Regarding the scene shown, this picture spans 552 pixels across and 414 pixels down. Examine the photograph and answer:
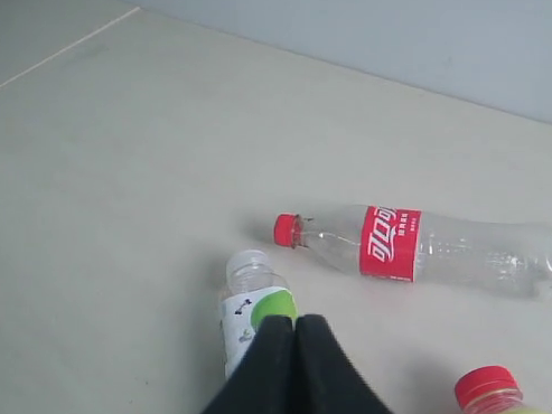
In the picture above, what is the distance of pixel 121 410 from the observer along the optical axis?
446 mm

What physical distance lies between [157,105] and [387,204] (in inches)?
14.56

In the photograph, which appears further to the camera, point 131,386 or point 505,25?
point 505,25

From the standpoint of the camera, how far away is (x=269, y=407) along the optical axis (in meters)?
0.080

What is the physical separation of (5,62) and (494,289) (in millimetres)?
840

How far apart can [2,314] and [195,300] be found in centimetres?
18.7

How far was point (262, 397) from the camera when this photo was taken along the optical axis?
8.3 centimetres

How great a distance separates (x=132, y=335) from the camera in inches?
19.52

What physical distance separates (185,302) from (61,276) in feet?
0.459

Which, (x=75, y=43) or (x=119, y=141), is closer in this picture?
(x=119, y=141)

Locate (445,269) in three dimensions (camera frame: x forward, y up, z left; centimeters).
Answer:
(46.2, -5.2, -14.2)

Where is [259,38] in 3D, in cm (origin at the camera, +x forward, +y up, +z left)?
(84.0, 25.6, 2.5)

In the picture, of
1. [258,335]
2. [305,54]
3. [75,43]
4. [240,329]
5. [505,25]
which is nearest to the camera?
[258,335]

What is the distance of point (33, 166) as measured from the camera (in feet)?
2.309

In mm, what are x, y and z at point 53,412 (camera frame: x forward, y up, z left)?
(454, -165, 179)

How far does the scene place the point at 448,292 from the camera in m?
0.475

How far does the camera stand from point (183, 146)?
68.8 cm

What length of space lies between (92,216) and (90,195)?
0.037 metres

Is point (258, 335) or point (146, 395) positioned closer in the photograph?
point (258, 335)

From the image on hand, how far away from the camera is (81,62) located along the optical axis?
89.0cm

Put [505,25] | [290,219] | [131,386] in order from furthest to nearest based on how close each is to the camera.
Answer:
1. [505,25]
2. [290,219]
3. [131,386]

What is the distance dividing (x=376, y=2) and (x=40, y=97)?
1.643 ft

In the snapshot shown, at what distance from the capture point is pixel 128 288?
0.535 metres
